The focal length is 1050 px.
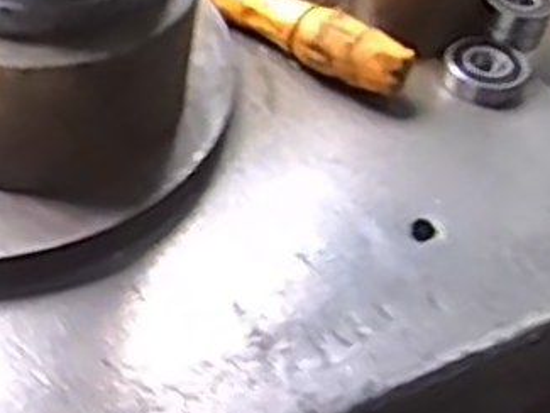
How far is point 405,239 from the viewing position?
482mm

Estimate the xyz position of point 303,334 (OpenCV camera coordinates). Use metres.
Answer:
(0.011, 0.052, 0.438)

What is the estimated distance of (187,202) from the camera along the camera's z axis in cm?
47.8

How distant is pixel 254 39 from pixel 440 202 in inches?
5.11

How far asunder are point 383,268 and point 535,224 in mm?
80

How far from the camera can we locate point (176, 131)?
47.6 centimetres

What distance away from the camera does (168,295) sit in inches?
17.31

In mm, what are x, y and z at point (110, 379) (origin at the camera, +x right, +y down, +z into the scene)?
(-63, 67, 403)

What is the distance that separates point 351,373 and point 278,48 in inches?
7.60

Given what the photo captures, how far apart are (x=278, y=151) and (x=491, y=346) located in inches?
5.12

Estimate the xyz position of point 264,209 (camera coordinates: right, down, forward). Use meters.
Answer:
(-0.005, 0.001, 0.480)

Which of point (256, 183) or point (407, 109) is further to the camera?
point (407, 109)

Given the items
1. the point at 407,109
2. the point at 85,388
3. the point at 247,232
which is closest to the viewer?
the point at 85,388

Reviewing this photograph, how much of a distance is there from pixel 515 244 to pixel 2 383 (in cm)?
23.6

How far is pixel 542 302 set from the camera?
474 mm

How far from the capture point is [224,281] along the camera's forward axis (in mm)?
450

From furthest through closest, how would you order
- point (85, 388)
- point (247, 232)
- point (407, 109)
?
point (407, 109) > point (247, 232) > point (85, 388)

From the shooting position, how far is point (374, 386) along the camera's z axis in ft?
1.399

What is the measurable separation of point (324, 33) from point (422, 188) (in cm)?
9.0

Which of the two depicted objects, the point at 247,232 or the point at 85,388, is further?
the point at 247,232

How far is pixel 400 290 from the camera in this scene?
46.1cm

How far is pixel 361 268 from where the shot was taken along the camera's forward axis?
466 mm
